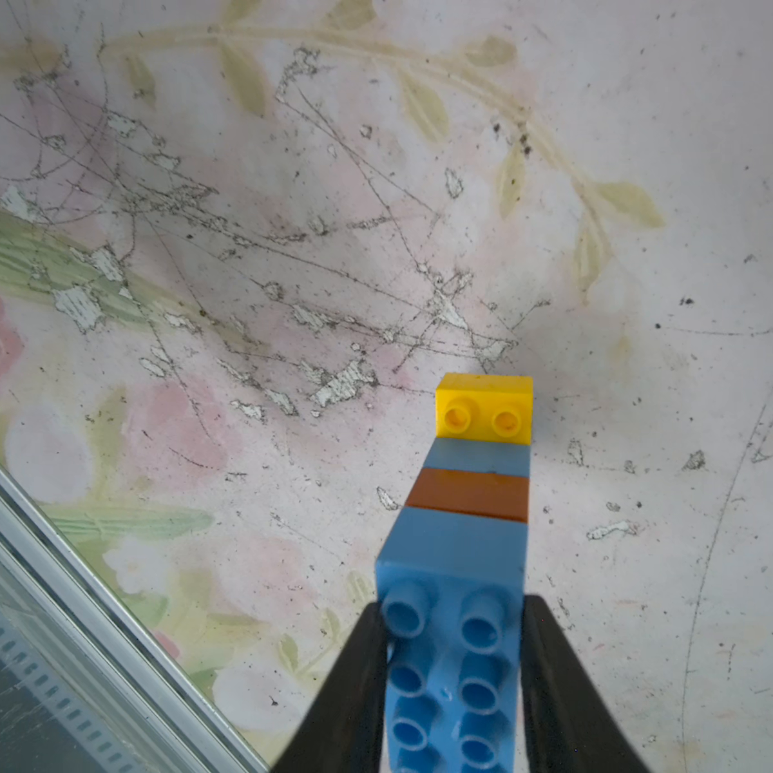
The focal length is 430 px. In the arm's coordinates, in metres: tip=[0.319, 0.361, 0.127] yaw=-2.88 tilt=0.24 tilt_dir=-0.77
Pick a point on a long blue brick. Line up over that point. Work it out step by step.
Long blue brick: pixel (451, 562)
Spot straight below the gripper: (450, 627)
Offset right in the image ≈ 0.001 m
Offset up in the image ≈ 0.017 m
Image right, in the arm's axes = (cos(yaw), sin(yaw)) = (cos(-2.88), sin(-2.88)) = (-0.966, -0.259)
Image up, in the arm's axes = (-sin(yaw), cos(yaw)) = (0.259, -0.966)
Move = offset right · image right + offset up · image up = 0.001 · (-0.966, -0.259) + 0.017 · (0.259, -0.966) = (0.003, -0.017) m
New position = tip + move = (0.319, 0.361) + (0.003, -0.017) = (0.322, 0.344) m
Length of the move = √(0.003² + (-0.017)²) = 0.017 m
Lined up to begin with (within 0.02 m)? 0.017 < 0.02, so yes
